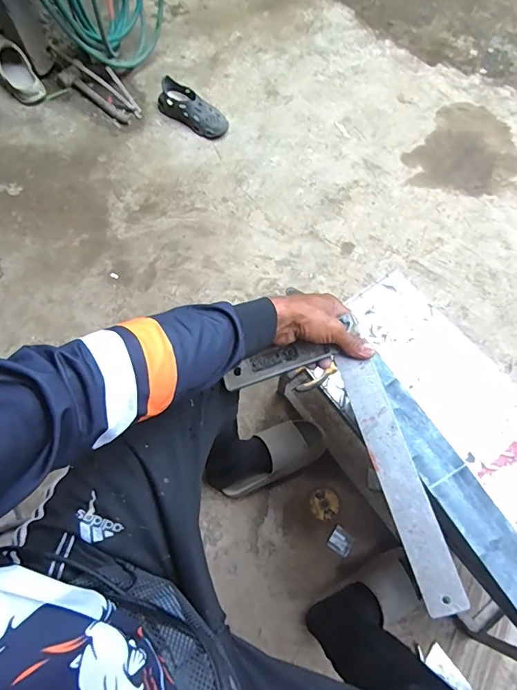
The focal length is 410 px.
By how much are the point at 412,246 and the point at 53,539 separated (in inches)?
47.06

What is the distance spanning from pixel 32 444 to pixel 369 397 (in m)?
0.362

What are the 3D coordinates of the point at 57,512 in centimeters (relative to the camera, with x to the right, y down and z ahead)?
(-22.8, 18.9, 46.5)

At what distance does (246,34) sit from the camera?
67.63 inches

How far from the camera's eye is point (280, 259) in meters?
1.252

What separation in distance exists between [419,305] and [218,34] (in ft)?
5.157

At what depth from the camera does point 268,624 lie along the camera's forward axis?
0.877 meters

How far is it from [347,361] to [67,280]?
96.2 centimetres

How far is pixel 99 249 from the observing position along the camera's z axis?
125.7 centimetres

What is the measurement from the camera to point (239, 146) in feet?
4.641

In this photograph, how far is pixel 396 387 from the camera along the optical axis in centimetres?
49.6

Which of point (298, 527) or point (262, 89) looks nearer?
point (298, 527)

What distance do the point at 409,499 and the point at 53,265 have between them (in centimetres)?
112.4

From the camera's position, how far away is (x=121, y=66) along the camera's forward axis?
153.6 cm

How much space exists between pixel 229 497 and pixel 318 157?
112.3cm

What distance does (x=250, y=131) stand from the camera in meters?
1.455

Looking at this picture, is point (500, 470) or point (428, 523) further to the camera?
point (500, 470)

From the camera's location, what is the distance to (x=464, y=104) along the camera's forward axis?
59.99 inches

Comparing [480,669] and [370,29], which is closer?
[480,669]

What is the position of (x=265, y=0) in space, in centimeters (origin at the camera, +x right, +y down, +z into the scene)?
(3.2, -153.1, 183.1)

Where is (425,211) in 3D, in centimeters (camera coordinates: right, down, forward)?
(53.8, -43.1, 132.7)

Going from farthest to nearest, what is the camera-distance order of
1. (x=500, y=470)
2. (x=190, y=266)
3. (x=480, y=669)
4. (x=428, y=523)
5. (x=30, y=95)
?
1. (x=30, y=95)
2. (x=190, y=266)
3. (x=480, y=669)
4. (x=500, y=470)
5. (x=428, y=523)

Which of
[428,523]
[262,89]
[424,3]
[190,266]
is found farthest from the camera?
[424,3]
